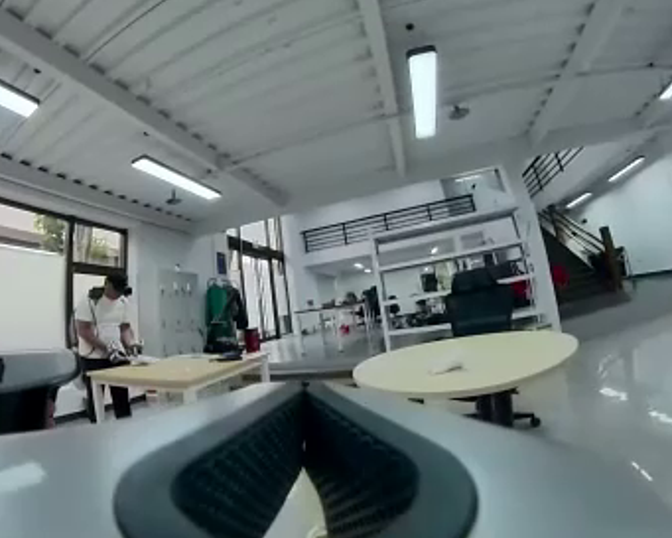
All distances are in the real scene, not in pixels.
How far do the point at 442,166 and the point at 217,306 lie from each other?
14.091ft

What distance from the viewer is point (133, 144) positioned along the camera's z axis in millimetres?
2500

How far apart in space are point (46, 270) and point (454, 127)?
536.9cm

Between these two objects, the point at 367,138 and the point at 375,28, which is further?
the point at 367,138

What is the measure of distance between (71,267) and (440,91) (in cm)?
484.9

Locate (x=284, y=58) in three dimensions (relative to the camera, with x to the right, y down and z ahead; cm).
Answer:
(-36.1, -156.6, 188.3)

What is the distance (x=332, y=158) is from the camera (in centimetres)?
363.8

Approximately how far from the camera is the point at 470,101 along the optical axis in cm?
276.7

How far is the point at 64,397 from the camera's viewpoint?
2494mm

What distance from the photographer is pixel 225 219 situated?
4.745 m

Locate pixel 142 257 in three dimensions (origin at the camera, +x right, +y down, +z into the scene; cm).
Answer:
(-294.8, -14.1, 403.0)

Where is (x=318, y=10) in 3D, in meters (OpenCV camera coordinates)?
(-0.085, -1.655, 1.520)

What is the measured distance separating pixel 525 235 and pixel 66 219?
6.010m

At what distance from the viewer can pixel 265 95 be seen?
2264 millimetres

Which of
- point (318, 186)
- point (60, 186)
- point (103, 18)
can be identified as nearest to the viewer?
point (103, 18)

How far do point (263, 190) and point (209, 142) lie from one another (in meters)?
1.245

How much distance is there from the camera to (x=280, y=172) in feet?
12.353

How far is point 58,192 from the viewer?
264.5 centimetres

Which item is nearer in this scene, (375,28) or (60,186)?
(375,28)

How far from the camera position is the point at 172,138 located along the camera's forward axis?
2302 millimetres

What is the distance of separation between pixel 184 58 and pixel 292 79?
2.856 ft

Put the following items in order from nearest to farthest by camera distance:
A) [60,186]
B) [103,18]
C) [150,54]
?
[103,18], [150,54], [60,186]

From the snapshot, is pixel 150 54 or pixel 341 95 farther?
pixel 341 95
